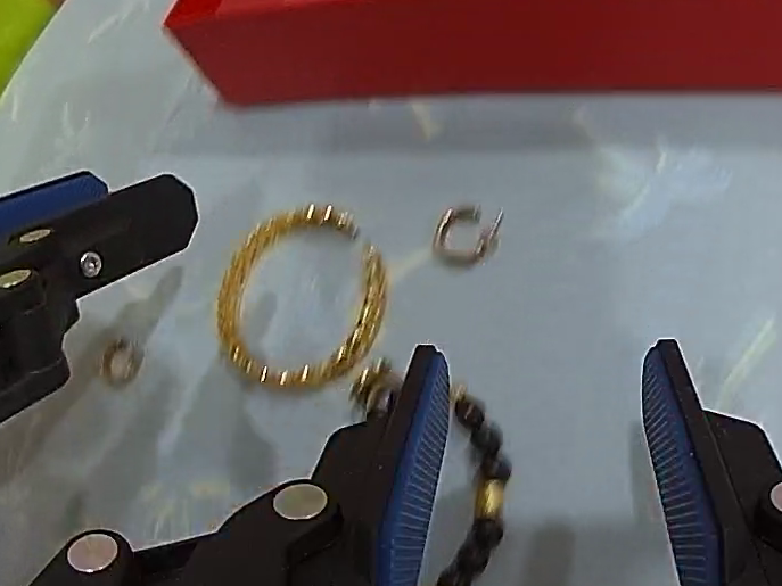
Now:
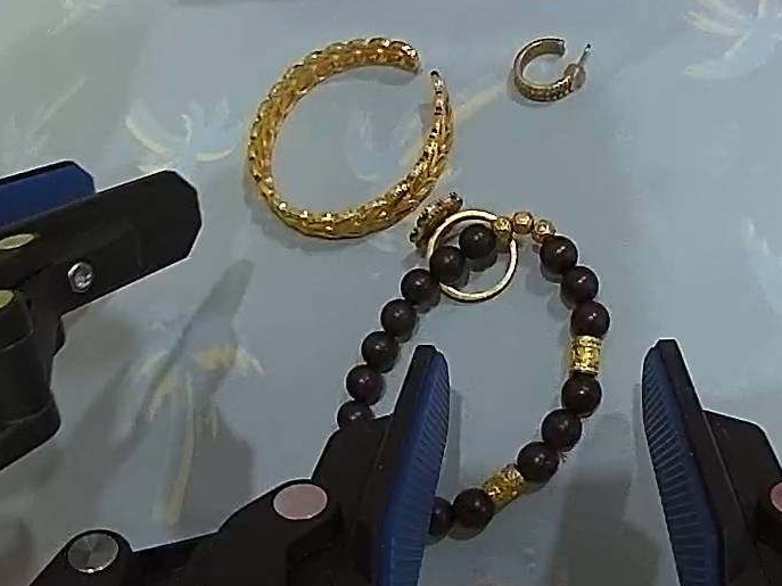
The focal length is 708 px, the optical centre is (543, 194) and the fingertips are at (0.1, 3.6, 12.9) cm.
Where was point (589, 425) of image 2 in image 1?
[499, 547]
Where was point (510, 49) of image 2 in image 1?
[433, 215]
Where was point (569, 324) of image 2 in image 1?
[479, 472]
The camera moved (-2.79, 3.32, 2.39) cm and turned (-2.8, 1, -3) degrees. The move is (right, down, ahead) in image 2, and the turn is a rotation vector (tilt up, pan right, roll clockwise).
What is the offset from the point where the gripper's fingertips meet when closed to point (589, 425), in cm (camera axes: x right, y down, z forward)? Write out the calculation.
Same point in image 1: (499, 547)
Lens distortion: too large to triangulate
Depth ≈ 13.7 cm
Right of the camera ≈ 0.9 cm
Down from the camera ≈ 4.7 cm
Offset = (right, down, depth) − fingertips = (0.9, 4.7, 13.7) − (0.1, 3.6, 12.9) = (0.8, 1.1, 0.8) cm
Between the fingers? maybe
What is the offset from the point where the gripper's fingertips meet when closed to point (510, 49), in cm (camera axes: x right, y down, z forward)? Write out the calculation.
Same point in image 1: (433, 215)
Lens distortion: small
Without the rotation = (433, 215) rotated by (2.8, -1, 3) degrees = (420, 174)
Shift in y = 174 − 49 = 125 px
Pixels from centre = 174 − 194 = -20 px
Depth = (focal length × move down − pixels from centre × move ahead) / shift = (708 × 3.32 − (-20) × 2.39) / 125 = (2350.56 − (-47.8)) / 125 = 2398.36 / 125 = 19.2 cm
Right of the camera = (x − centre x) × depth / focal length = (510 − 543) × 19.2 / 708 = -0.9 cm
Down from the camera = (y − centre y) × depth / focal length = (49 − 194) × 19.2 / 708 = -3.9 cm
Offset = (right, down, depth) − fingertips = (-0.9, -3.9, 19.2) − (0.1, 3.6, 12.9) = (-1.0, -7.5, 6.3) cm
Between the fingers? no
